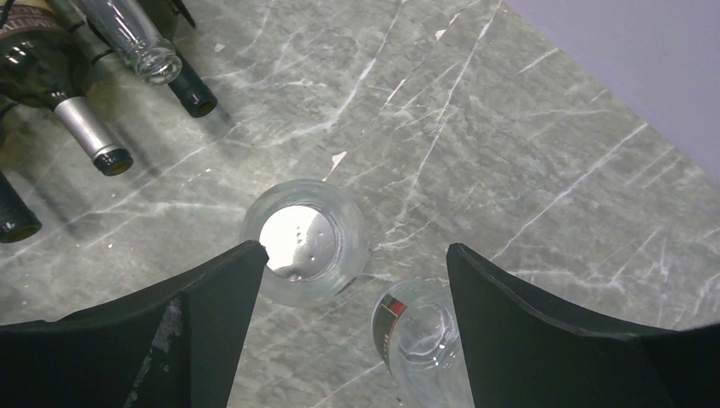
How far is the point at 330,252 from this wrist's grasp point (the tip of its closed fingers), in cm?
1.6

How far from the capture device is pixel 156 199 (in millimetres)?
375

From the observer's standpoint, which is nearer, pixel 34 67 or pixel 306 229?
pixel 306 229

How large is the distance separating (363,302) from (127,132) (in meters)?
0.303

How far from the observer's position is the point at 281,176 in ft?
1.305

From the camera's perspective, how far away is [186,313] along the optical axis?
0.291 ft

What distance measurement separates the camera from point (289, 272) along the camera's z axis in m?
0.157

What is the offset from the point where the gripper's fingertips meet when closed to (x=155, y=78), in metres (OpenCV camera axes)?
(-0.139, -0.103, 0.101)

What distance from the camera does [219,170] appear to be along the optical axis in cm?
38.7

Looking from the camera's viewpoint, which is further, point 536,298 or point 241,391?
point 241,391

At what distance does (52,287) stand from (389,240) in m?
0.337

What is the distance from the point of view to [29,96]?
12.37 inches

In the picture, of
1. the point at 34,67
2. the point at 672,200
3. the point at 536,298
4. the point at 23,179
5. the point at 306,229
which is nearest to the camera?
the point at 536,298

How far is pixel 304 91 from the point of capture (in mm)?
408

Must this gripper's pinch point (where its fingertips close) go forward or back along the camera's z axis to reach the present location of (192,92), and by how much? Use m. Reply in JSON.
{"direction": "forward", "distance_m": 0.183}

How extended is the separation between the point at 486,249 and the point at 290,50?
31.4 cm

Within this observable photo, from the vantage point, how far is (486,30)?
1.470 ft

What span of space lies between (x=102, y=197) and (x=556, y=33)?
0.552 m

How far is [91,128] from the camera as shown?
1.043ft

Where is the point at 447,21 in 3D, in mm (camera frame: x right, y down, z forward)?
(97, -217, 442)

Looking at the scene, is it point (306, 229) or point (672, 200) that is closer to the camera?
point (306, 229)

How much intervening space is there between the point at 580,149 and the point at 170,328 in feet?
1.601

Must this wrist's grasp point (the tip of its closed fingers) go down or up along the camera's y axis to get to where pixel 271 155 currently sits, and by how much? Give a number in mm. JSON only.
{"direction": "up", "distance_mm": 69}

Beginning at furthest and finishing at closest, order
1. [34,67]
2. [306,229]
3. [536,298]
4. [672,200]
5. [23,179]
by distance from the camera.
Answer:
[672,200], [23,179], [34,67], [306,229], [536,298]

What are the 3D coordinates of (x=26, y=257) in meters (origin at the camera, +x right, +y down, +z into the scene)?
(-0.329, 0.053, 0.353)

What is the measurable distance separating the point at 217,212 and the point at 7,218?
16.3 cm

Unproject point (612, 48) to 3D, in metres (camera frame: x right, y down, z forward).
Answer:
(0.315, -0.196, 0.466)
